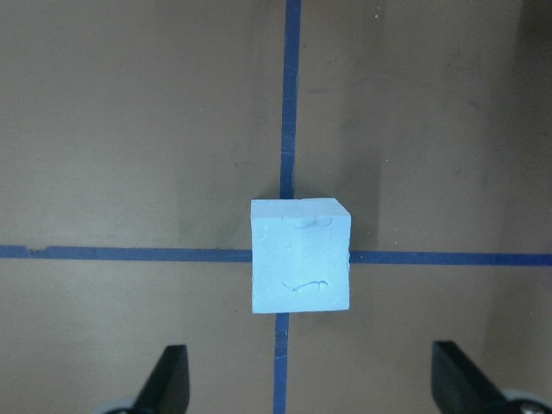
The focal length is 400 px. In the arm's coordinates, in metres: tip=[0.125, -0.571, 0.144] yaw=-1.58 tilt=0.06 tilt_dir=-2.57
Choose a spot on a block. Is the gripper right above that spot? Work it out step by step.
Block: at (302, 236)
Spot straight below the gripper: (293, 280)
Error right in the picture ~ 0.006 m
Error up in the picture ~ 0.027 m
Picture right, in the arm's axes = (cos(yaw), sin(yaw)) = (cos(-1.58), sin(-1.58)) = (-0.009, -1.000)
Picture up, in the arm's axes = (-sin(yaw), cos(yaw)) = (1.000, -0.009)
Move = error right * picture right + error up * picture up = 0.006 * (-0.009, -1.000) + 0.027 * (1.000, -0.009) = (0.027, -0.006) m
New position = tip + move = (0.125, -0.571) + (0.027, -0.006) = (0.152, -0.577) m
Distance to move = sqrt(0.027**2 + (-0.006)**2) = 0.028 m
Lined up (within 0.02 m)? 0.028 >= 0.02, so no
